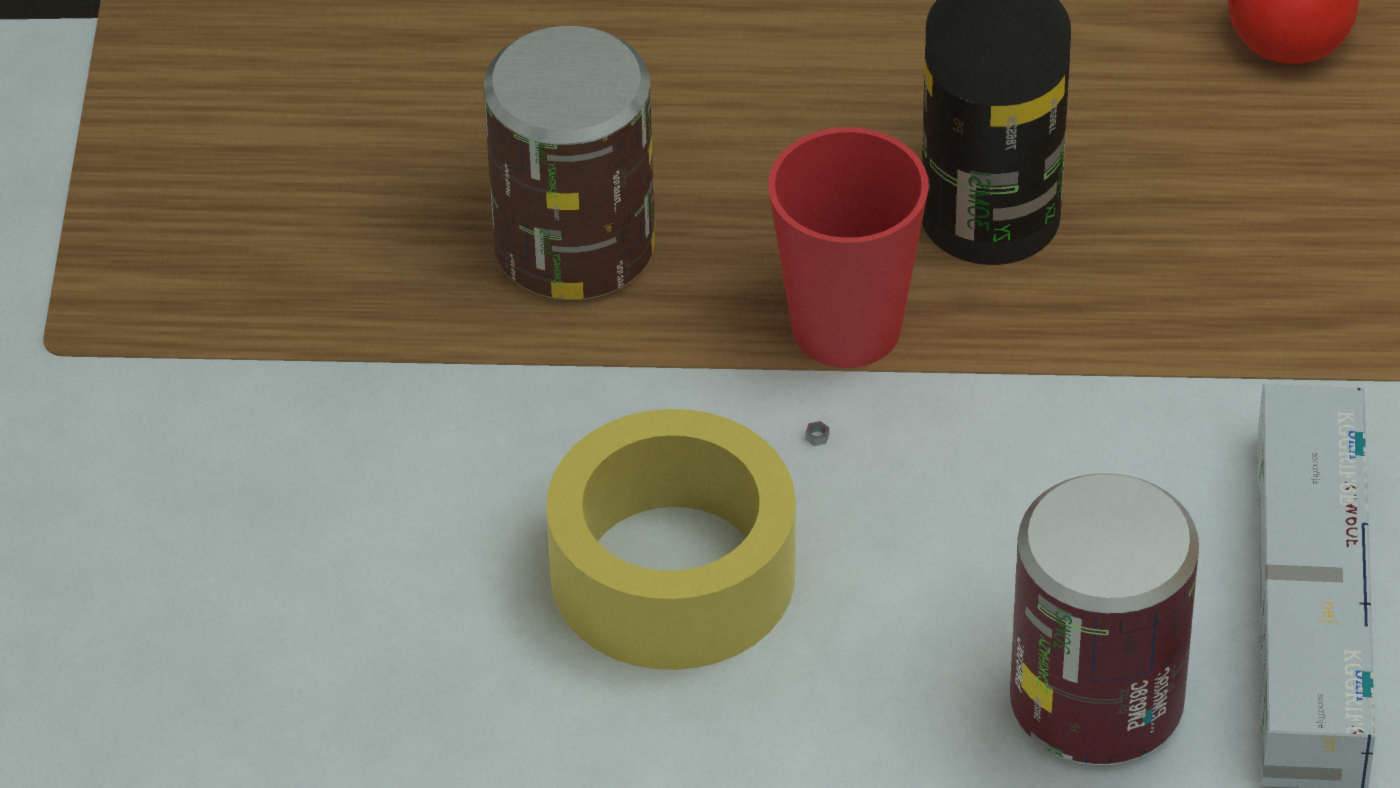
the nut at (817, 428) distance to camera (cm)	222
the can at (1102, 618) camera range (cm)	201
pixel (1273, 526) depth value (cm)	213
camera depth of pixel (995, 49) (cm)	219
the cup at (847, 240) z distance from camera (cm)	216
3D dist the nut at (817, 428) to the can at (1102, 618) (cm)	24
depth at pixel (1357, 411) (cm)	217
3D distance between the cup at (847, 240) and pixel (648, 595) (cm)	19
